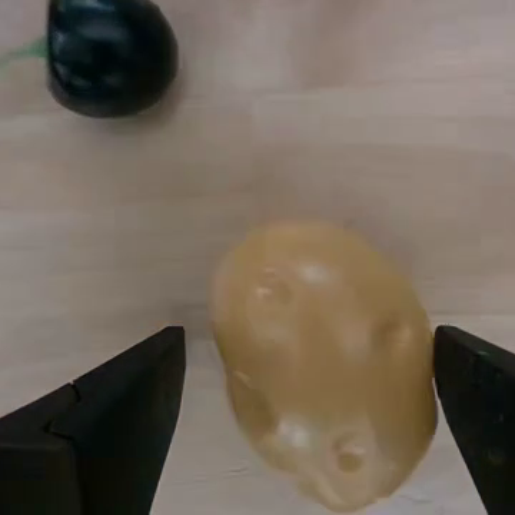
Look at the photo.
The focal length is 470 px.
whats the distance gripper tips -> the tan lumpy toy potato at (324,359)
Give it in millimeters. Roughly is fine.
28 millimetres
